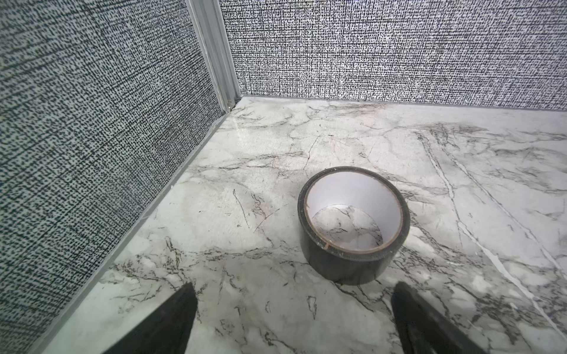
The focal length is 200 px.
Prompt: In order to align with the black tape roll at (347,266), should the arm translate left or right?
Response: Should be right.

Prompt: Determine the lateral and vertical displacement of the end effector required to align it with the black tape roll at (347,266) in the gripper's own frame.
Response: The gripper should go 4.3 cm to the right and 3.3 cm down.

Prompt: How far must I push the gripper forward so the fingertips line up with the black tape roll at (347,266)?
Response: Roughly 4.6 cm.

